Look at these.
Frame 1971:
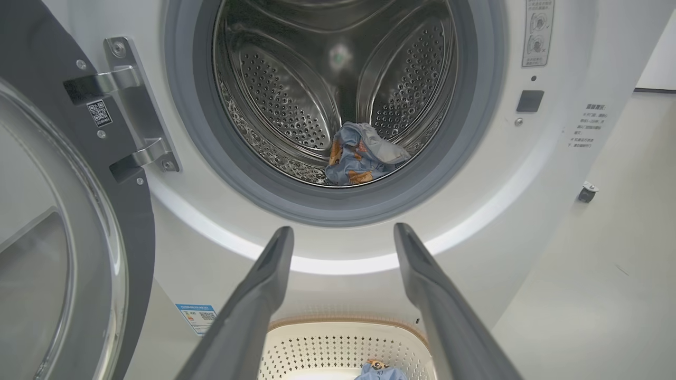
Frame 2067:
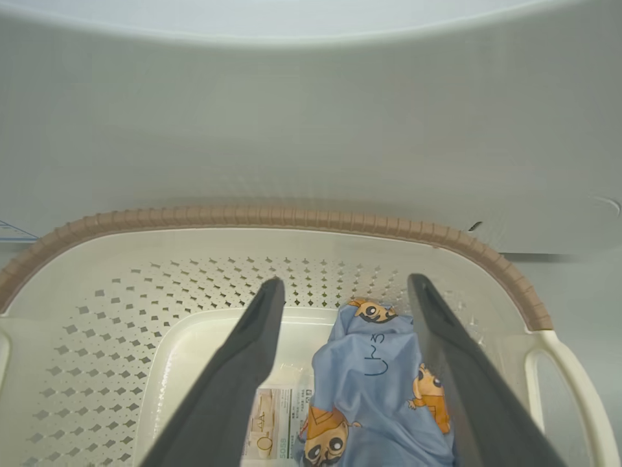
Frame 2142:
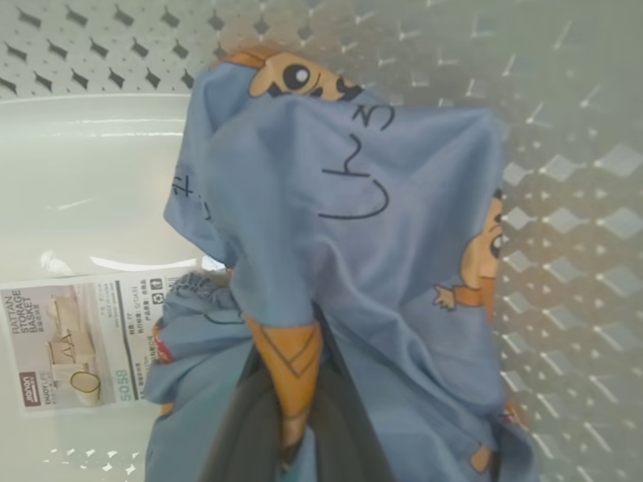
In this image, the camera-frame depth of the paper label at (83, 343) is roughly 0.146 m.
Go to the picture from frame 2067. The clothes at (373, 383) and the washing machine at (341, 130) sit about 0.162 m from each other.
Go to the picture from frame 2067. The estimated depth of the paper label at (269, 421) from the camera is 0.254 m.
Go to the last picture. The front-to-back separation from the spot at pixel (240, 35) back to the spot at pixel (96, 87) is 0.021 m.
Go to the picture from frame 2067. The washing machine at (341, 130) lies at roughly 0.137 m from the camera.
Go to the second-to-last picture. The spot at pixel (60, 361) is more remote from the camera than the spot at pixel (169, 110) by 0.058 m.
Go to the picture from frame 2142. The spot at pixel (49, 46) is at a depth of 0.100 m.
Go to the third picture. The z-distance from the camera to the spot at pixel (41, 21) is 0.089 m.
